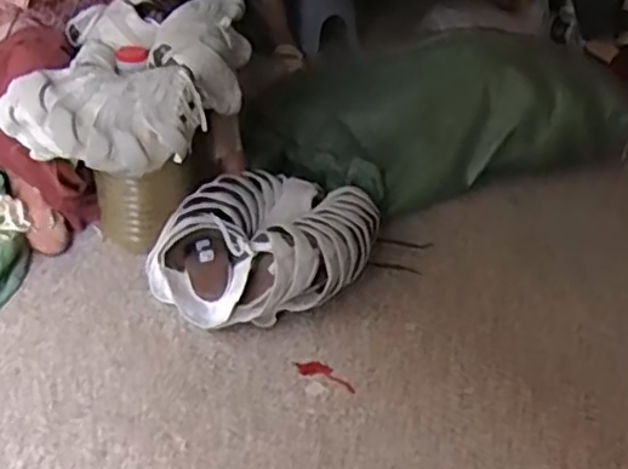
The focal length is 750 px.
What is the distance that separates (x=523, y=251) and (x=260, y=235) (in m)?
0.60

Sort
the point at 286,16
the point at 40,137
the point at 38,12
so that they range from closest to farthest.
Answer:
the point at 40,137
the point at 38,12
the point at 286,16

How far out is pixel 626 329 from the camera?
4.697 ft

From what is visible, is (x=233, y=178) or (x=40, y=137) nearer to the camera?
(x=40, y=137)

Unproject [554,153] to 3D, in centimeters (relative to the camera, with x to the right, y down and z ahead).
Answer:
(60.3, -20.3, 187.5)

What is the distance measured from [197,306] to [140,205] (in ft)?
0.92

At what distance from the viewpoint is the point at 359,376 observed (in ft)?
4.29

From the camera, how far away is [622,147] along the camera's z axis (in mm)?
1907

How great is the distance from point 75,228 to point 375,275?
2.170ft

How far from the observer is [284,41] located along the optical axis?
2.43m

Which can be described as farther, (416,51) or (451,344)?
(416,51)

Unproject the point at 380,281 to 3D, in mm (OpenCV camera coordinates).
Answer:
(135, 97, 1531)

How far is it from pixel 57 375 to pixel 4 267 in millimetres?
312

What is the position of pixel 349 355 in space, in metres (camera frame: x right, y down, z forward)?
(0.065, 0.218, 1.350)

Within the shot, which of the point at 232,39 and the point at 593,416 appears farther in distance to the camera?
the point at 232,39

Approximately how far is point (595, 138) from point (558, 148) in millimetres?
102

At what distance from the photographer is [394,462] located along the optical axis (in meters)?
1.16

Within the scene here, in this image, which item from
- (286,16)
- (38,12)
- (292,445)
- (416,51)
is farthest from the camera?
(286,16)

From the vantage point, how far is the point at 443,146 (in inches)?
67.70

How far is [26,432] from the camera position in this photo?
118.8 cm

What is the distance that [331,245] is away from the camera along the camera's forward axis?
56.07 inches

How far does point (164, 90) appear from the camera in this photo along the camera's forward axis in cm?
129.5

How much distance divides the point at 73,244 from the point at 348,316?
61.7 cm
